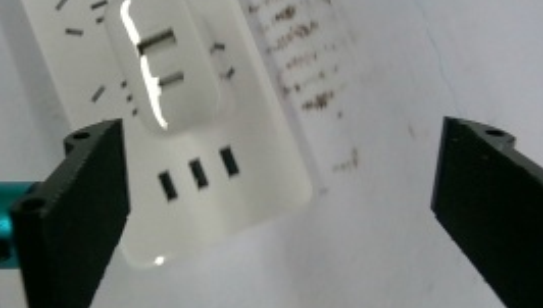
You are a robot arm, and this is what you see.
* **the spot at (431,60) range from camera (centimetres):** 22.1
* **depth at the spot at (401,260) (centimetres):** 22.8
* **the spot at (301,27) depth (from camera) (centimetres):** 21.5
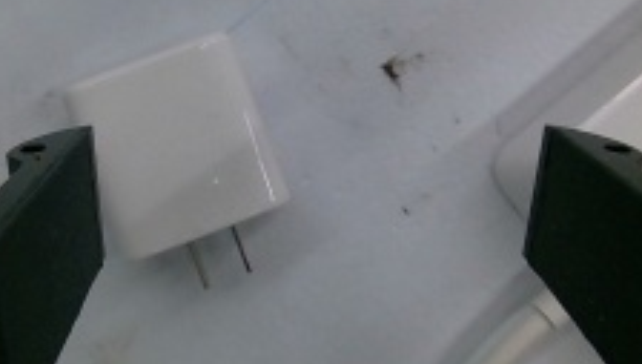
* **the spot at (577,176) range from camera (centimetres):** 10.5
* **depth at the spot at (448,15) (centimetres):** 19.3
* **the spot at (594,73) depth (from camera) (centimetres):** 19.8
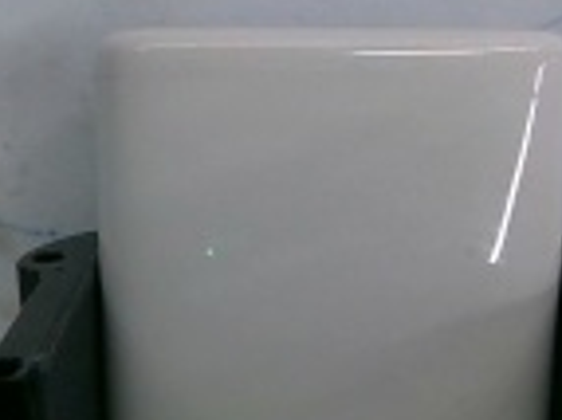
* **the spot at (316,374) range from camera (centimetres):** 8.8
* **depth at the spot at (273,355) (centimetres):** 8.8
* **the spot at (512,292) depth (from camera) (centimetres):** 8.7
